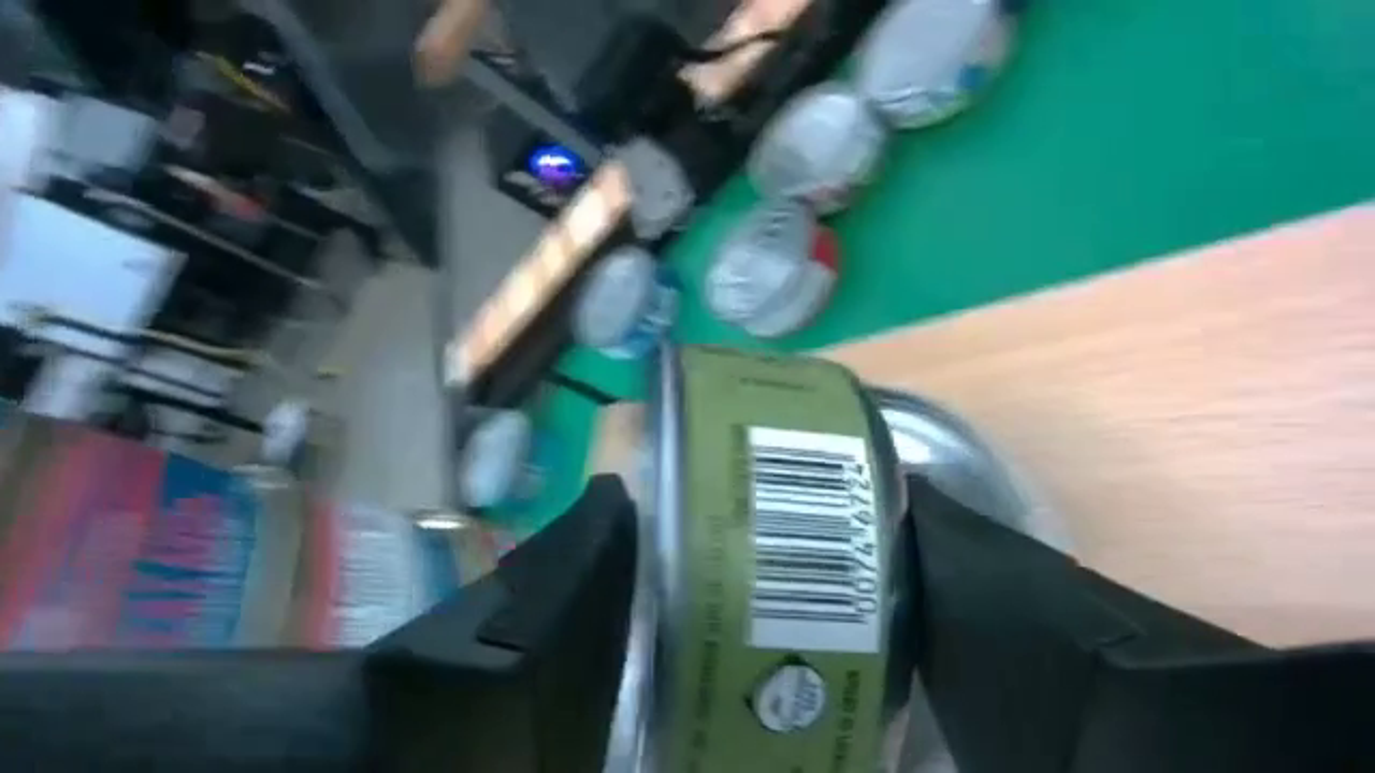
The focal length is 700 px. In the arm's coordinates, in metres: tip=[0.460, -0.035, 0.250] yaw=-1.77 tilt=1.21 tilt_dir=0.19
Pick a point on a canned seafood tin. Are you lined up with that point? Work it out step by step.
Canned seafood tin: at (819, 149)
Where the gripper would land if lowered vertically: (758, 514)
Error right in the image ≈ -0.051 m, ignoring height (the point only appears right of the landing spot because of the viewpoint)
Error up in the image ≈ 0.344 m
Image right, in the arm's axes = (cos(yaw), sin(yaw)) = (cos(-1.77), sin(-1.77)) = (-0.198, -0.980)
Image up, in the arm's axes = (-sin(yaw), cos(yaw)) = (0.980, -0.198)
Move = error right * image right + error up * image up = -0.051 * (-0.198, -0.980) + 0.344 * (0.980, -0.198) = (0.347, -0.018) m
Target = tip + move = (0.460, -0.035) + (0.347, -0.018) = (0.807, -0.053) m
Distance to move = sqrt(0.347^2 + (-0.018)^2) = 0.347 m
Lined up (within 0.02 m)? 0.347 >= 0.02, so no
